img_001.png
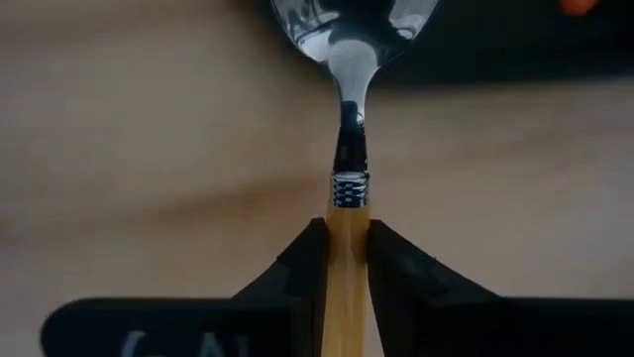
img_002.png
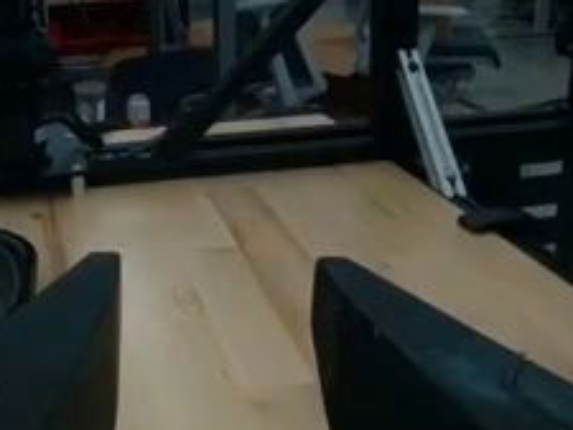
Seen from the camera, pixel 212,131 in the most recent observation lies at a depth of 85 centimeters.
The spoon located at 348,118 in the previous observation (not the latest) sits 10 centimeters from the camera.
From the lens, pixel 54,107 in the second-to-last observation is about 12 centimeters away.
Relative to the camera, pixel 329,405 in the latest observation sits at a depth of 10 centimeters.
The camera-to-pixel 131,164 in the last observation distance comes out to 76 centimeters.
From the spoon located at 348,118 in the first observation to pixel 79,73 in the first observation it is 10 centimeters.
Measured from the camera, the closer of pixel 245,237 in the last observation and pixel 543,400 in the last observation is pixel 543,400 in the last observation.
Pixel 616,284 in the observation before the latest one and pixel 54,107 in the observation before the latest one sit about 28 centimeters from each other.
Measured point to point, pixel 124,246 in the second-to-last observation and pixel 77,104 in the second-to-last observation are 6 centimeters apart.
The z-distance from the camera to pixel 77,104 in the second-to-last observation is 12 centimeters.
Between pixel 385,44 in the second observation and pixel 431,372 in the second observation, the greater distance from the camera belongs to pixel 385,44 in the second observation.
